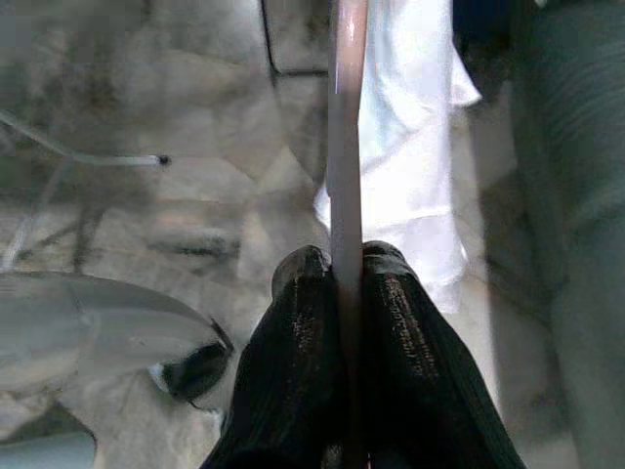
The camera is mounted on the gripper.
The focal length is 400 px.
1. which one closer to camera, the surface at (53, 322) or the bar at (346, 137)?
bar at (346, 137)
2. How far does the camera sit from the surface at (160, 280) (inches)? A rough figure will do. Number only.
36
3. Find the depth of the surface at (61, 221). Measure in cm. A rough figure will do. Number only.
105
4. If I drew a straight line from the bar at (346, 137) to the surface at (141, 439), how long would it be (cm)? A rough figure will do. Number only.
89
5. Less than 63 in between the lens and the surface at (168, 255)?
Yes
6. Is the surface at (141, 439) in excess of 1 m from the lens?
No
